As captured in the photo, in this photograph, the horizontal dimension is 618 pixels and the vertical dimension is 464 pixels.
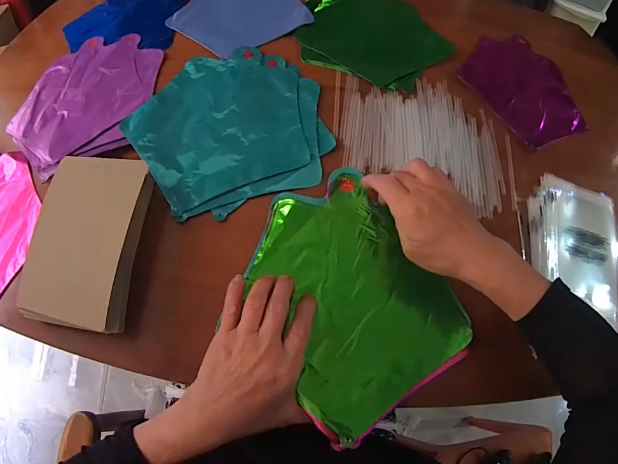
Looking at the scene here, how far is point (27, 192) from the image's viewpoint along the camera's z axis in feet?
1.320

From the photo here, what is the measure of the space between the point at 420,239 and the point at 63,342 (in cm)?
37.0

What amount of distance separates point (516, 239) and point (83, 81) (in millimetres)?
634

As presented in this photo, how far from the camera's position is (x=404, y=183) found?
0.364m

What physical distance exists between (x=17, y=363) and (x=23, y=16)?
5.211ft

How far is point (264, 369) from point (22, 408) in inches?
48.66

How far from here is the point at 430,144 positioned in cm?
44.0

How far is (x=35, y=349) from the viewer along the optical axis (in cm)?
103.6

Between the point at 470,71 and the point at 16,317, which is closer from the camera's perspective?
the point at 16,317

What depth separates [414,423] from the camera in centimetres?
104.2

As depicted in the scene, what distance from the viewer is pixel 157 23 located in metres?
0.543

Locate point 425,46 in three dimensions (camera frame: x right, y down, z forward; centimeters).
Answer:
(18.4, -28.1, 53.6)

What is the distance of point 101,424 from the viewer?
0.462m

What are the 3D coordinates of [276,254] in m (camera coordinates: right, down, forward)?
(-0.033, 0.023, 0.392)

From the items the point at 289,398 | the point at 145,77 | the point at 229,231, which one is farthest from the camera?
the point at 145,77

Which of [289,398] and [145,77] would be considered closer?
[289,398]

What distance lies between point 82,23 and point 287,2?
388 millimetres

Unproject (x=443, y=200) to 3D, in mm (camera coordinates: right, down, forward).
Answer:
(123, -27, 340)

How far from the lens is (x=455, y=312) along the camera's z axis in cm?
38.1

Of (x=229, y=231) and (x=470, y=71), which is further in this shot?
(x=470, y=71)

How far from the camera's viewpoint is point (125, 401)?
1.019 meters

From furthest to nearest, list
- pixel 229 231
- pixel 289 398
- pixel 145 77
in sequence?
pixel 145 77 > pixel 229 231 > pixel 289 398

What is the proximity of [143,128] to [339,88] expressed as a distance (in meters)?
0.262
